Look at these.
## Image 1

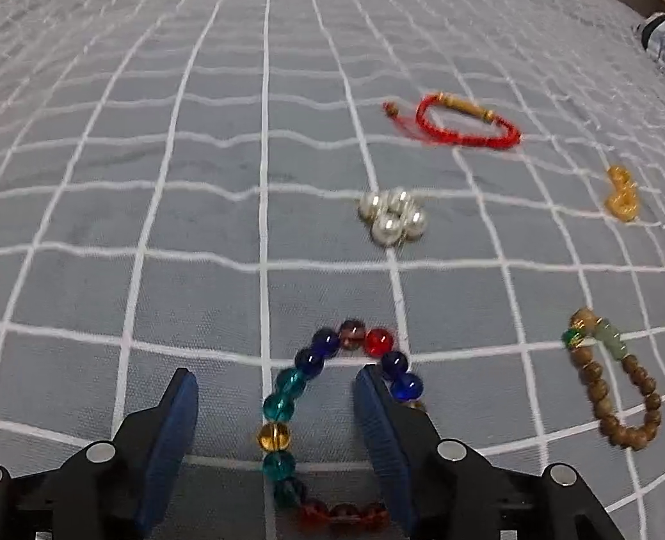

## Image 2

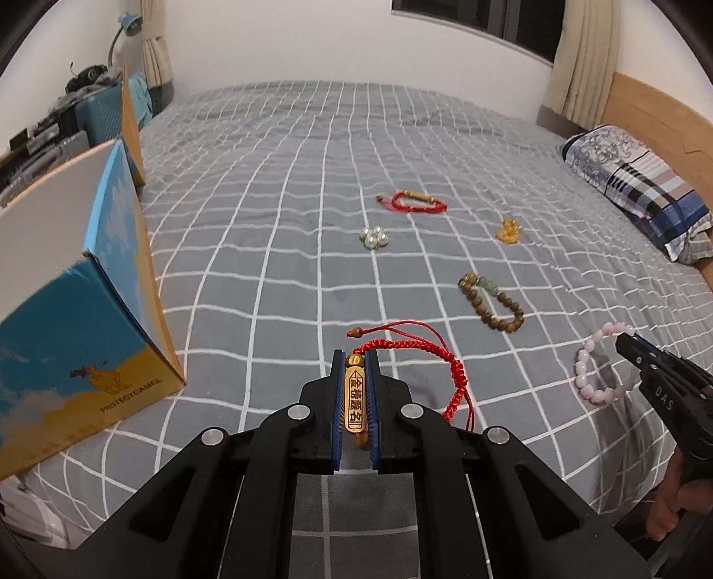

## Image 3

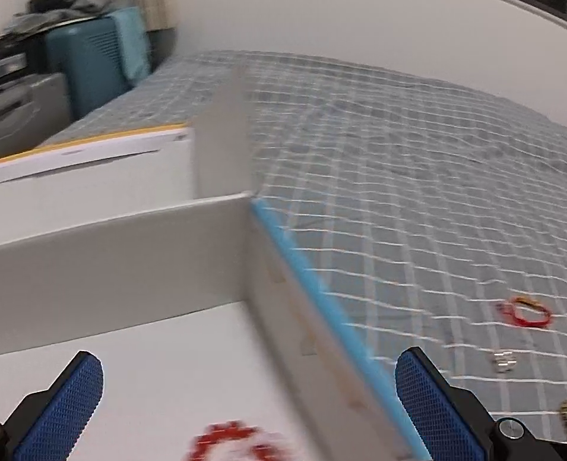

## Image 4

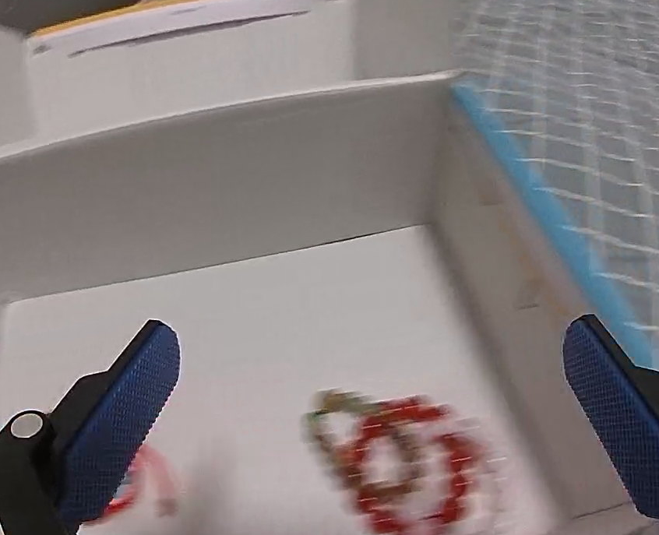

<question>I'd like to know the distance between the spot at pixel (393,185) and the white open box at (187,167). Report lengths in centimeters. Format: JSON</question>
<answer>{"estimate_cm": 12.8}</answer>
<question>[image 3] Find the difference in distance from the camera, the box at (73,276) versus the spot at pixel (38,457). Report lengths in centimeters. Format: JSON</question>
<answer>{"estimate_cm": 19.7}</answer>
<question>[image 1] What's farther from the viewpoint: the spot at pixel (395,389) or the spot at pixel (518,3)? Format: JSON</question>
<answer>{"estimate": "spot at pixel (518,3)"}</answer>
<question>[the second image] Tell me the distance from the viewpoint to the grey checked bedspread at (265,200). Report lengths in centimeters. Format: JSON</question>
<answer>{"estimate_cm": 30.8}</answer>
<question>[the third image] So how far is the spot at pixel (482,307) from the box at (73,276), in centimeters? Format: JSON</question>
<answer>{"estimate_cm": 42.5}</answer>
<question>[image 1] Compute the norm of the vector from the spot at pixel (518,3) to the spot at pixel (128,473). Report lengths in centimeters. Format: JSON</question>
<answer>{"estimate_cm": 82.8}</answer>
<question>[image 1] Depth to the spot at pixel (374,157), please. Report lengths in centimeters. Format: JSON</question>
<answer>{"estimate_cm": 18.5}</answer>
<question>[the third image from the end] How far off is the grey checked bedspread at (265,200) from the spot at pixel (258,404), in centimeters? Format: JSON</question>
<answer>{"estimate_cm": 24.1}</answer>
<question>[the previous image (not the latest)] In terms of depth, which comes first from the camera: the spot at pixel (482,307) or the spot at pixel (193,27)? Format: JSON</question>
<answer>{"estimate": "spot at pixel (482,307)"}</answer>
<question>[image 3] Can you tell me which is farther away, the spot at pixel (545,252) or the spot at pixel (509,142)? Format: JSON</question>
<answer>{"estimate": "spot at pixel (509,142)"}</answer>
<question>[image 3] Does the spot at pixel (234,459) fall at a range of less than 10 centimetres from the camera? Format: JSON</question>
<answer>{"estimate": false}</answer>
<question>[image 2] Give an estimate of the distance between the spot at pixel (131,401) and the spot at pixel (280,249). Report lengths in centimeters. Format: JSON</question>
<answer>{"estimate_cm": 18.2}</answer>
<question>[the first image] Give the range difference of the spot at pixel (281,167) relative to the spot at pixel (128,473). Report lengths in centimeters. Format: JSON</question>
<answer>{"estimate_cm": 11.0}</answer>
